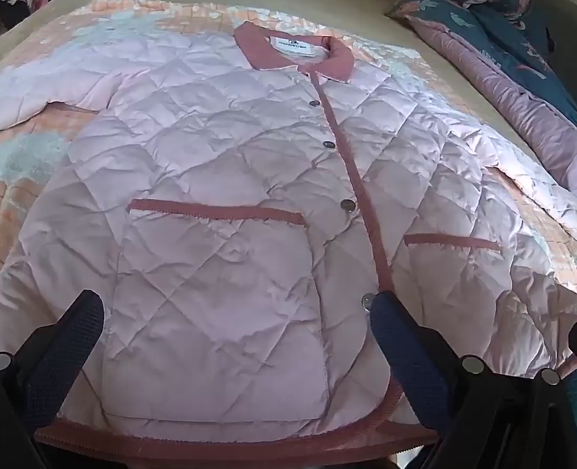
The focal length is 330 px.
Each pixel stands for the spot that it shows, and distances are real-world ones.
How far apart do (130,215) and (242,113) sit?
210 millimetres

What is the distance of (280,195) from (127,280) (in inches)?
6.03

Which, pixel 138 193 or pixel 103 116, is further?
pixel 103 116

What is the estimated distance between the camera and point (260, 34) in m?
0.522

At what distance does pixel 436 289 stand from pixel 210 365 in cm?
20.7

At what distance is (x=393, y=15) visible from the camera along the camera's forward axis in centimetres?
121.6

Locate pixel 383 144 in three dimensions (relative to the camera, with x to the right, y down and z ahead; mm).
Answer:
(130, -116, 415)

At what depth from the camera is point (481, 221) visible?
1.157 feet

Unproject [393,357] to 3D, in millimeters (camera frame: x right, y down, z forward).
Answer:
(35, 39, 96)

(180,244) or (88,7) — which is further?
(88,7)

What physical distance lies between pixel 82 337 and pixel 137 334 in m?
0.123

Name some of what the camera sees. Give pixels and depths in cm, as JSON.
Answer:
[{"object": "pink quilted jacket", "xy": [214, 165], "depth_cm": 30.1}]

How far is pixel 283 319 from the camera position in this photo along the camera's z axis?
0.747 feet

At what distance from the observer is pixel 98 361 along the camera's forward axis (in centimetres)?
17.7

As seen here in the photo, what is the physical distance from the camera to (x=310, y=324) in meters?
0.232

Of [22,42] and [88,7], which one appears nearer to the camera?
[22,42]

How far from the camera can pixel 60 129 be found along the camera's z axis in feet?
1.026

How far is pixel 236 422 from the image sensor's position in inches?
7.30
